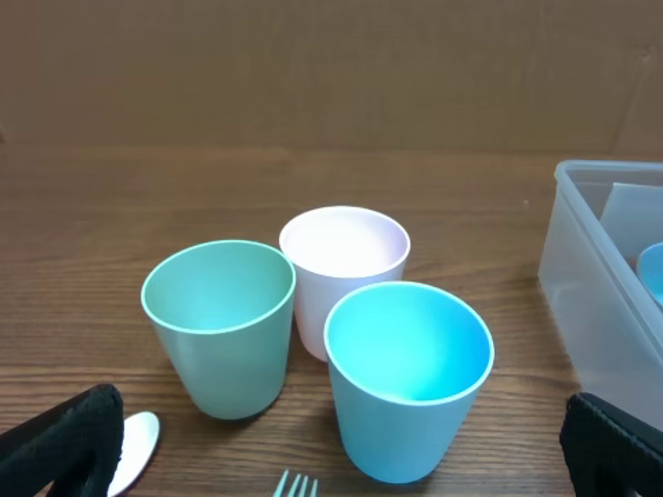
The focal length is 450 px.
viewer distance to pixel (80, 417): 3.2 in.
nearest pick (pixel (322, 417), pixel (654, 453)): Pixel (654, 453).
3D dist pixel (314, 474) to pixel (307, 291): 3.8 in.
